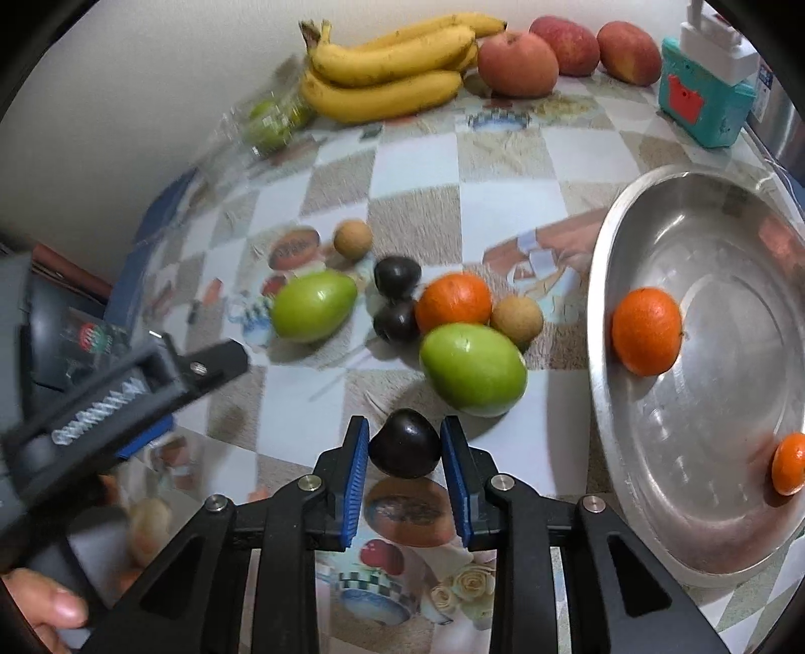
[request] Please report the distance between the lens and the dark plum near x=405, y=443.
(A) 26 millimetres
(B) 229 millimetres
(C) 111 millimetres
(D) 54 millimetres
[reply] (C)
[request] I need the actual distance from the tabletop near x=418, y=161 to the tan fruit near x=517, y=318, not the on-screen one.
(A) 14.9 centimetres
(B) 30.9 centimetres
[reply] (A)
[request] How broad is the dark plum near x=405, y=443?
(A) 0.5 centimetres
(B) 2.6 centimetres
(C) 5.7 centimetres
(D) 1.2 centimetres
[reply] (B)
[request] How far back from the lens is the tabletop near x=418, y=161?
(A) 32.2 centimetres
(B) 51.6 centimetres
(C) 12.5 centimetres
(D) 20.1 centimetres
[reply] (D)
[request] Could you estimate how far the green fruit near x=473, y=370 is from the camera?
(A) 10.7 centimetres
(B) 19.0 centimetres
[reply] (A)
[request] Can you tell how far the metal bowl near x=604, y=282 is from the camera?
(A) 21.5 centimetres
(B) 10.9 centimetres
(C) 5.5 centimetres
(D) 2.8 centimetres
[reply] (B)
